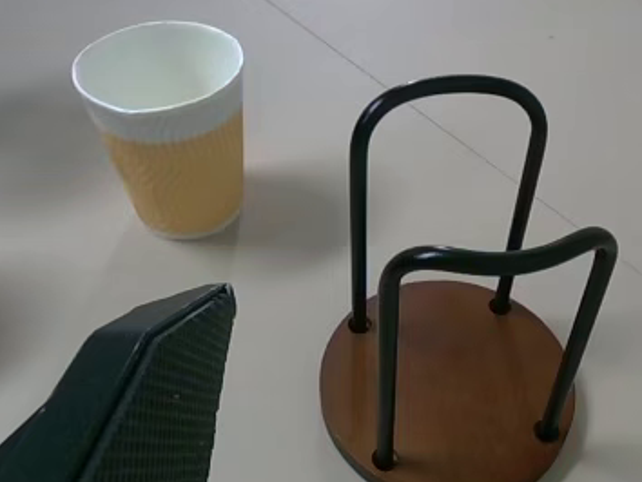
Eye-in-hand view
Operator: If the cup is the target, which direction of camera turn would worsen the aim, right or left?
Robot: Right.
Operator: Which half of a non-mirrored copy of this photo contains the holder @ (x=472, y=433), right or left?
Robot: Right.
Operator: Poking the cup so it moves away from the image's vertical centre line: right or left side?
Robot: Right.
